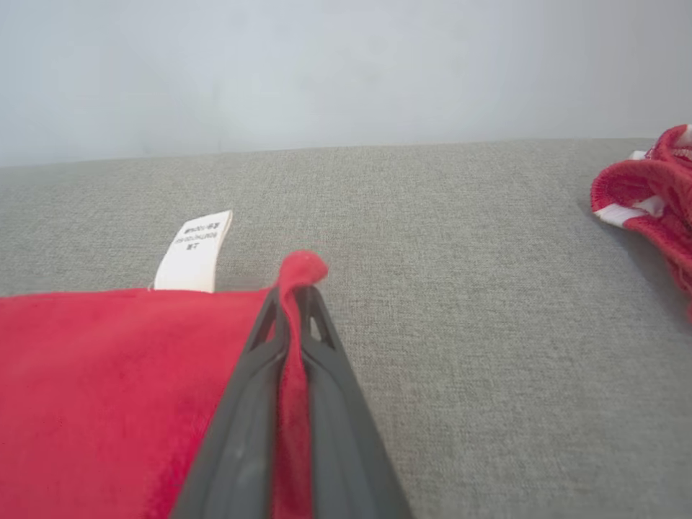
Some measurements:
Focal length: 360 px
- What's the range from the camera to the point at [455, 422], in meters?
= 0.129
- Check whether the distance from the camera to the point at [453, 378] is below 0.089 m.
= No
